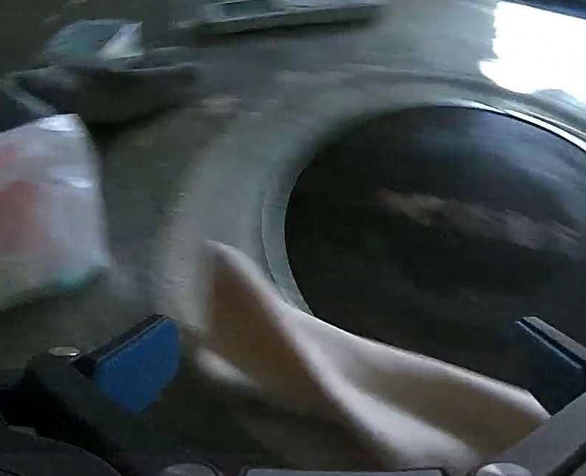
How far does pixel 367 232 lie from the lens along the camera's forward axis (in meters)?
0.28

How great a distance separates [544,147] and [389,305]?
0.17 m

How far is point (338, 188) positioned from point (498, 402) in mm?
155

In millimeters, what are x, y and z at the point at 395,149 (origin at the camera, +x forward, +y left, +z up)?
(324, -62, 54)

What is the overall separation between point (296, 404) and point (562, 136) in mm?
263

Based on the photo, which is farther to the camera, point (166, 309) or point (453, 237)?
point (453, 237)

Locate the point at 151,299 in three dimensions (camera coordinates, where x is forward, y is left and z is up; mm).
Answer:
(245, 66, -29)

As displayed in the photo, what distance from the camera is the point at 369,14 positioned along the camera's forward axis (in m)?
0.45

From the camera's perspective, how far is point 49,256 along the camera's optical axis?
23.8cm

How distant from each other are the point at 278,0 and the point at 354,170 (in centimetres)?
22.0

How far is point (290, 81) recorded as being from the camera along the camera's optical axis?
0.37 metres

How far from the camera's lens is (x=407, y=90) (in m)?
0.37

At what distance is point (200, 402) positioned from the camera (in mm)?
209

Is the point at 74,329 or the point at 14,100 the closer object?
the point at 74,329

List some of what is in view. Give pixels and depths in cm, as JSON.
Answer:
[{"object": "remote control", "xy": [291, 10], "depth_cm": 43.0}, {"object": "black inset", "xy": [460, 231], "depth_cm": 27.7}]

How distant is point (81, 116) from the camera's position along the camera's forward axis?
0.32 meters

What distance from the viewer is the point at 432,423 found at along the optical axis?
19.1 cm

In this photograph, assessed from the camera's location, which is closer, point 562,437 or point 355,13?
point 562,437
